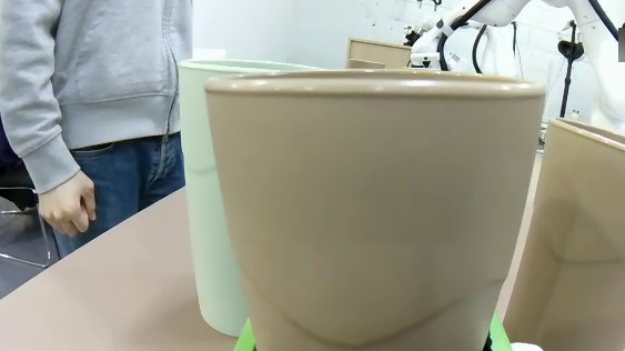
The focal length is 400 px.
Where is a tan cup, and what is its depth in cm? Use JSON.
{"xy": [374, 258], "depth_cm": 6.8}
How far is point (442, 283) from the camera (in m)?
0.071
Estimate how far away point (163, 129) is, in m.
0.675
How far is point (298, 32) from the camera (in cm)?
353.5
